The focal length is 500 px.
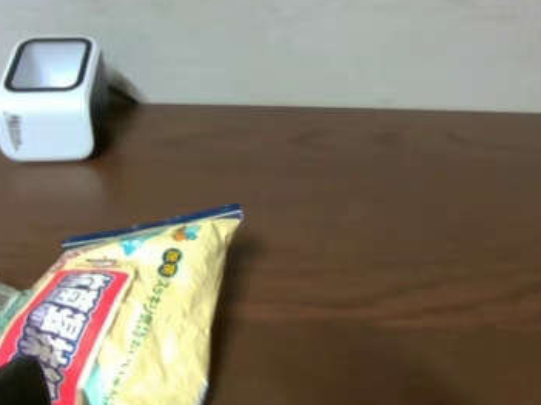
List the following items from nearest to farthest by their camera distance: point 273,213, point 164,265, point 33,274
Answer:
point 164,265
point 33,274
point 273,213

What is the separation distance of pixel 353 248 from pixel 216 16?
12.35 inches

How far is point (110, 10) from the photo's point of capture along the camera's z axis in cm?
54.5

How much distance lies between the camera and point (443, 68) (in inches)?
22.09

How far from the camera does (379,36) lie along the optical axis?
545mm

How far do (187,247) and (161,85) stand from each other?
1.144ft

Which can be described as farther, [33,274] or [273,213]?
[273,213]

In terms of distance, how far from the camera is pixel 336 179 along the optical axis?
45.3 centimetres

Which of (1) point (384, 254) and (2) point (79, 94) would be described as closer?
(1) point (384, 254)

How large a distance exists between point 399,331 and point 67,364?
18.6 cm

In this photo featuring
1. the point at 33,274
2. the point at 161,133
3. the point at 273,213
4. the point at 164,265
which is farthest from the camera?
the point at 161,133

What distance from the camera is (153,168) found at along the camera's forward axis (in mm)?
474

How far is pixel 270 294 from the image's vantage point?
0.330m

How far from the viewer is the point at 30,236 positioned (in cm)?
38.9

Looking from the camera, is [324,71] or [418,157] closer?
[418,157]

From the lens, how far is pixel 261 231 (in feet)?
1.276

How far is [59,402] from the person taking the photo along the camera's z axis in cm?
22.4

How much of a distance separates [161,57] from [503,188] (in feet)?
1.266

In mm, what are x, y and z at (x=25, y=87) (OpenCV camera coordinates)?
(-223, -105, 469)

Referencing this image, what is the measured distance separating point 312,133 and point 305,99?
7.1 centimetres

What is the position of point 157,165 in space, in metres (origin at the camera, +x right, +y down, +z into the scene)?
(-0.105, -0.035, 0.480)

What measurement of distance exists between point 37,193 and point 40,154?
0.182 feet

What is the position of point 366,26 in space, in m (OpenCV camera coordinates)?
(0.104, -0.189, 0.540)
